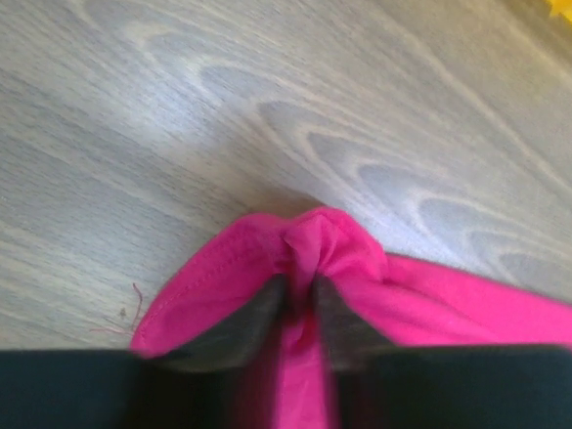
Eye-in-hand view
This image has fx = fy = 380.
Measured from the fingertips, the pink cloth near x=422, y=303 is 0.066 m away.
